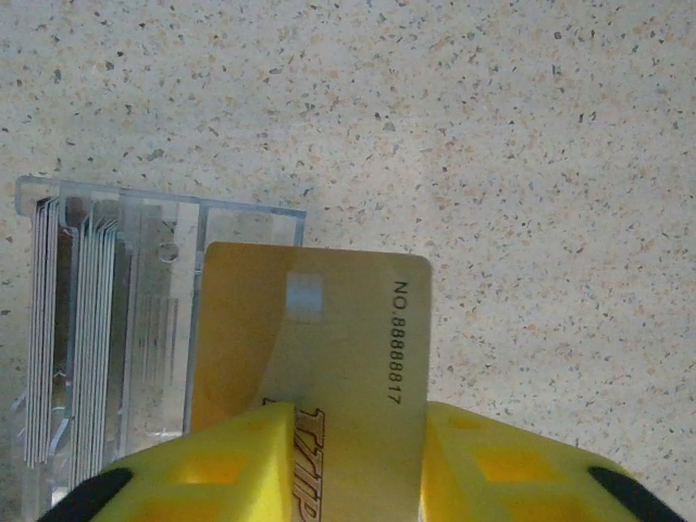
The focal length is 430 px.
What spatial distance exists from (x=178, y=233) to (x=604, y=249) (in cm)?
20.6

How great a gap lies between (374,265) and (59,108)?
16.2 centimetres

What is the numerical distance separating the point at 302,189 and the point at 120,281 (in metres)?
0.089

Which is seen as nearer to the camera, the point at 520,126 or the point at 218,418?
the point at 218,418

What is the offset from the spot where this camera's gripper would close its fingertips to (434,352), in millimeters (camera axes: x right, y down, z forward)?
(40, 8, 117)

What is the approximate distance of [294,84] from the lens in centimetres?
18.3

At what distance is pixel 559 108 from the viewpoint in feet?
0.661

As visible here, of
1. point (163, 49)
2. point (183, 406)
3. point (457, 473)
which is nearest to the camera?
point (457, 473)

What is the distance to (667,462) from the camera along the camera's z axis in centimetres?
24.0

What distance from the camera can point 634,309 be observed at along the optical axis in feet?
0.731

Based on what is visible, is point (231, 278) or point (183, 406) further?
point (183, 406)

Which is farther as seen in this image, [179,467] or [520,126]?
[520,126]

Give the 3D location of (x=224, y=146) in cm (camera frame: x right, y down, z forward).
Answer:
(-5.4, -5.1, 18.2)

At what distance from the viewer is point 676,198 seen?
0.217m

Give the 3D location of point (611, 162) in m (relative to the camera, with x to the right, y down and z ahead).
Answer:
(0.130, -0.051, 0.209)

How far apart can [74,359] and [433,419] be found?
173 mm

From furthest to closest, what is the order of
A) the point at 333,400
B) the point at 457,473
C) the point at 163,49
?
the point at 163,49 → the point at 333,400 → the point at 457,473

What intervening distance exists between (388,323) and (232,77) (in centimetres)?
14.2

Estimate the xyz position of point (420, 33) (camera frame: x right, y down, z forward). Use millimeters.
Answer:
(31, -103, 187)

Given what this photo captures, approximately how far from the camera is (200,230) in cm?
18.5

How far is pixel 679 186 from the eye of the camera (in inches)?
8.52

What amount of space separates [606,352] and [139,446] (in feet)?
0.781

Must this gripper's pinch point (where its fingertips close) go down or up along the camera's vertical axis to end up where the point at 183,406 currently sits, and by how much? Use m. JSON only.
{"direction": "down", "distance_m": 0.030}

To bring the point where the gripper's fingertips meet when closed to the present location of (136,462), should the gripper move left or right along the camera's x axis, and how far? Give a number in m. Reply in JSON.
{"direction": "left", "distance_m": 0.035}

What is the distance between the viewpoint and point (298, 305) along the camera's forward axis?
9.3 centimetres

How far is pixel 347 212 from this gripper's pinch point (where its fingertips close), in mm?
117

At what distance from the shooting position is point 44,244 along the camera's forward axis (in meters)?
0.176
